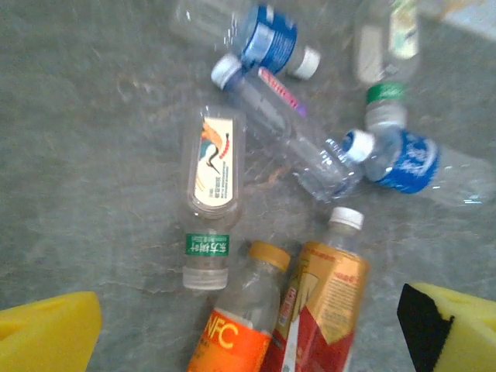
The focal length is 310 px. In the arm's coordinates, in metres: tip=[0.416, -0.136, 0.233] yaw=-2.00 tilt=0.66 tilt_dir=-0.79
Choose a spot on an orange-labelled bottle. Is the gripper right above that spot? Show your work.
Orange-labelled bottle: pixel (236, 329)
Going straight down, the gripper lands at: (197, 259)
Error right in the image ≈ 0.031 m
Error up in the image ≈ -0.056 m
Image right, in the arm's axes = (cos(yaw), sin(yaw)) = (cos(-2.00), sin(-2.00)) = (-0.416, -0.909)
Image up, in the arm's axes = (-sin(yaw), cos(yaw)) = (0.909, -0.416)
Move = error right × image right + error up × image up = 0.031 × (-0.416, -0.909) + (-0.056) × (0.909, -0.416) = (-0.064, -0.005) m
Goal = tip + move = (0.416, -0.136) + (-0.064, -0.005) = (0.352, -0.141) m
Distance to move = √((-0.064)² + (-0.005)²) = 0.064 m
Lined up (within 0.02 m)? 0.064 ≥ 0.02, so no
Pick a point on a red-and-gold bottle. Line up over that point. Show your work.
Red-and-gold bottle: pixel (322, 306)
Going straight down, the gripper lands at: (197, 259)
Error right in the image ≈ 0.105 m
Error up in the image ≈ -0.041 m
Image right, in the arm's axes = (cos(yaw), sin(yaw)) = (cos(-2.00), sin(-2.00)) = (-0.416, -0.909)
Image up, in the arm's axes = (-sin(yaw), cos(yaw)) = (0.909, -0.416)
Move = error right × image right + error up × image up = 0.105 × (-0.416, -0.909) + (-0.041) × (0.909, -0.416) = (-0.081, -0.078) m
Goal = tip + move = (0.416, -0.136) + (-0.081, -0.078) = (0.335, -0.214) m
Distance to move = √((-0.081)² + (-0.078)²) = 0.112 m
Lined up already (within 0.02 m)? 0.112 ≥ 0.02, so no
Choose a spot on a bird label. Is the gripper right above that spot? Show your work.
Bird label: pixel (211, 173)
Going straight down, the gripper lands at: (197, 259)
Error right in the image ≈ 0.010 m
Error up in the image ≈ 0.073 m
Image right, in the arm's axes = (cos(yaw), sin(yaw)) = (cos(-2.00), sin(-2.00)) = (-0.416, -0.909)
Image up, in the arm's axes = (-sin(yaw), cos(yaw)) = (0.909, -0.416)
Move = error right × image right + error up × image up = 0.010 × (-0.416, -0.909) + 0.073 × (0.909, -0.416) = (0.062, -0.039) m
Goal = tip + move = (0.416, -0.136) + (0.062, -0.039) = (0.478, -0.175) m
Distance to move = √(0.062² + (-0.039)²) = 0.073 m
Lined up (within 0.02 m)? 0.073 ≥ 0.02, so no
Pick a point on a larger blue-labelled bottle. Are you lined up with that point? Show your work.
Larger blue-labelled bottle: pixel (411, 159)
Going straight down, the gripper lands at: (197, 259)
Error right in the image ≈ 0.207 m
Error up in the image ≈ 0.091 m
Image right, in the arm's axes = (cos(yaw), sin(yaw)) = (cos(-2.00), sin(-2.00)) = (-0.416, -0.909)
Image up, in the arm's axes = (-sin(yaw), cos(yaw)) = (0.909, -0.416)
Move = error right × image right + error up × image up = 0.207 × (-0.416, -0.909) + 0.091 × (0.909, -0.416) = (-0.003, -0.226) m
Goal = tip + move = (0.416, -0.136) + (-0.003, -0.226) = (0.413, -0.362) m
Distance to move = √((-0.003)² + (-0.226)²) = 0.226 m
Lined up (within 0.02 m)? 0.226 ≥ 0.02, so no
